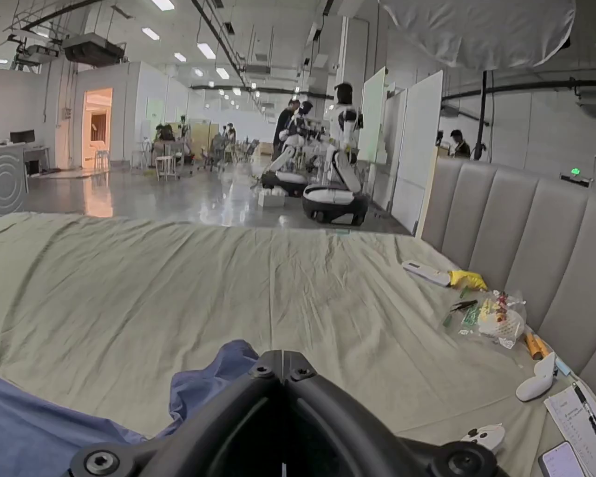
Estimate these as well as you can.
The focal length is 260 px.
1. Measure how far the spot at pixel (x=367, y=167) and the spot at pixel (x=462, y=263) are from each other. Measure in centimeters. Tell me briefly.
351 cm or so.
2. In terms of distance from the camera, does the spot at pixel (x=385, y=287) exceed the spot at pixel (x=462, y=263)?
No
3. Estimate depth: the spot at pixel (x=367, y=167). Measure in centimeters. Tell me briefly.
About 398 cm.
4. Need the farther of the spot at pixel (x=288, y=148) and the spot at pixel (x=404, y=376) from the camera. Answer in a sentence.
The spot at pixel (x=288, y=148) lies farther out.
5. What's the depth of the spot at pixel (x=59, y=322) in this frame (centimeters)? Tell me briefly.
Somewhere near 31 cm.
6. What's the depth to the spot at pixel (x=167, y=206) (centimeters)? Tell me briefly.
Somewhere near 302 cm.
